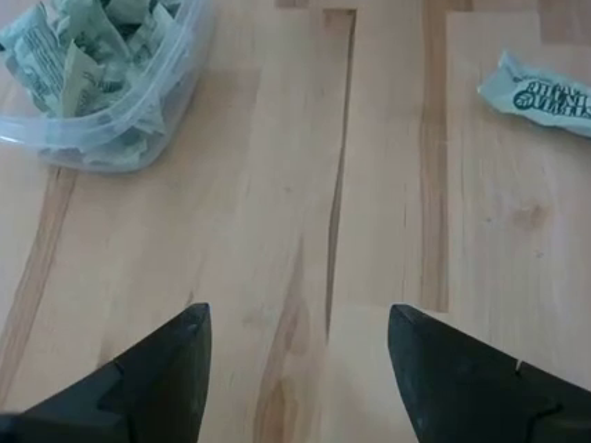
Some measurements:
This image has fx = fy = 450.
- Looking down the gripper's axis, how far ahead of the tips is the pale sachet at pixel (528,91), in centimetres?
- 10.7 centimetres.
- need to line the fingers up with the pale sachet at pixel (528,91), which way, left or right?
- Right.
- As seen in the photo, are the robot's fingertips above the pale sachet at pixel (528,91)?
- No.
